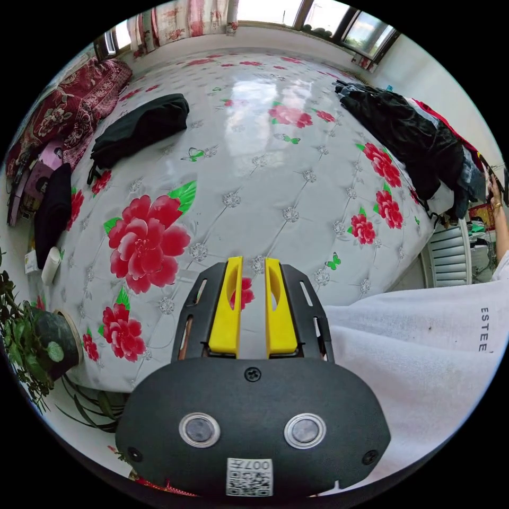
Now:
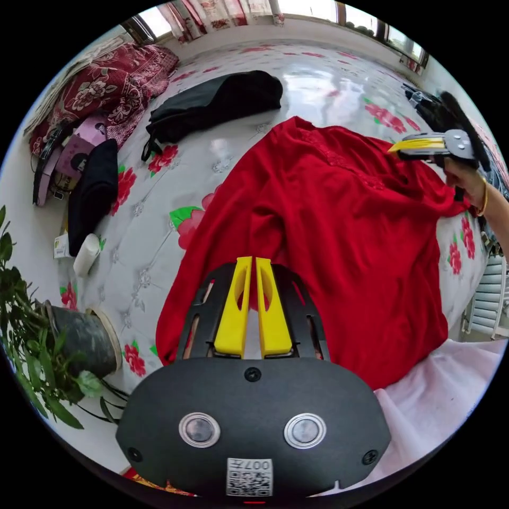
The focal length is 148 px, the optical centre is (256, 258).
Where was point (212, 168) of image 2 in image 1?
[130, 188]
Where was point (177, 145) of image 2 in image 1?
[111, 170]
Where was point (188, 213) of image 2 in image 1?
[114, 223]
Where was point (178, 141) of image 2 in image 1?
[111, 167]
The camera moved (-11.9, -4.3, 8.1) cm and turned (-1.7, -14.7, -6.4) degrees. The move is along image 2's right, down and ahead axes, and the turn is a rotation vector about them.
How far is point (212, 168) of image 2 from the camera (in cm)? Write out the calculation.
Match in image 1: (130, 188)
Lens distortion: too large to triangulate
Estimated depth ~ 20.7 cm
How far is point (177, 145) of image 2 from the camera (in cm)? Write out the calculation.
Match in image 1: (111, 170)
Lens distortion: too large to triangulate
Estimated depth ~ 22.7 cm
